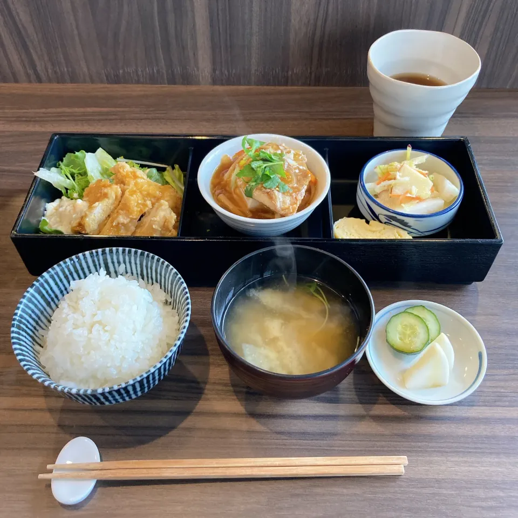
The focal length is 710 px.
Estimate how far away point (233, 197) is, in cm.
53.1
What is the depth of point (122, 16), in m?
0.664
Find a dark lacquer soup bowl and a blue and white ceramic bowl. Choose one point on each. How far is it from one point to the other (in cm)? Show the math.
Dark lacquer soup bowl: at (306, 270), depth ≈ 48.6 cm
Blue and white ceramic bowl: at (59, 287), depth ≈ 47.7 cm
Gap across the image ≈ 16.6 cm
Depth gap = 48.6 - 47.7 = 0.9 cm
Straight-line distance = √(gap across the image² + depth gap²) = √(16.6² + 0.9²) = 16.6 cm
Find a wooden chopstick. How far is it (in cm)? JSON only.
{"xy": [229, 472], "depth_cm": 42.7}
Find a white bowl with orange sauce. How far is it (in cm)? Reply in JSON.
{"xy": [258, 223], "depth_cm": 50.4}
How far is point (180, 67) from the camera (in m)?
0.707
